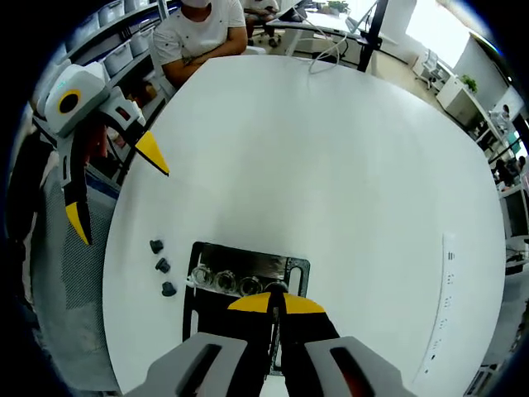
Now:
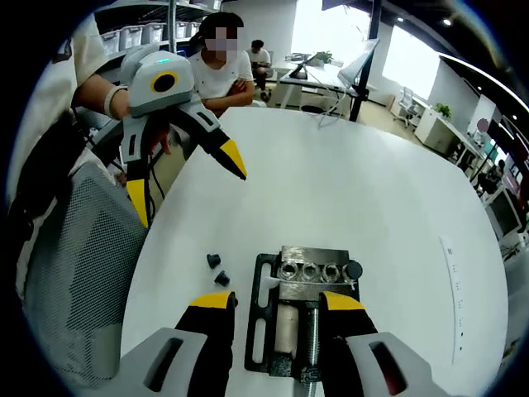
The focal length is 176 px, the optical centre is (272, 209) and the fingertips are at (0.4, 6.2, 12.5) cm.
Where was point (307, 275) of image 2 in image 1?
[221, 285]
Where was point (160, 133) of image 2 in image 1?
[91, 141]
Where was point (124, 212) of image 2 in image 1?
[95, 203]
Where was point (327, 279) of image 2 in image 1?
[243, 294]
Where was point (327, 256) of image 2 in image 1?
[252, 264]
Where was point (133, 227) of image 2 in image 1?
[105, 213]
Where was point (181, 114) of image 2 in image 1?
[102, 115]
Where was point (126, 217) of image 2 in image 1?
[99, 208]
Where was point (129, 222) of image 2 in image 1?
[101, 211]
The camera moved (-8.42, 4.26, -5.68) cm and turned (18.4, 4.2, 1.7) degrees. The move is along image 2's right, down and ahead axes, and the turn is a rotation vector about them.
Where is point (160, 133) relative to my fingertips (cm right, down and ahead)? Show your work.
In image 1: (91, 141)
Lens distortion: too large to triangulate
Depth by eye ~ 17.5 cm
Right of the camera ~ -14.2 cm
Down from the camera ~ -9.7 cm
From the fingertips = (right, down, depth) - fingertips = (-14.2, -9.7, 17.5) - (0.4, 6.2, 12.5) = (-14.6, -15.9, 5.0) cm
Between the fingers? no
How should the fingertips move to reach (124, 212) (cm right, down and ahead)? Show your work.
In image 1: (95, 203)
Lens distortion: too large to triangulate
Depth by eye ~ 20.8 cm
Right of the camera ~ -23.8 cm
Down from the camera ~ 0.4 cm
From the fingertips = (right, down, depth) - fingertips = (-23.8, 0.4, 20.8) - (0.4, 6.2, 12.5) = (-24.2, -5.8, 8.3) cm
Between the fingers? no
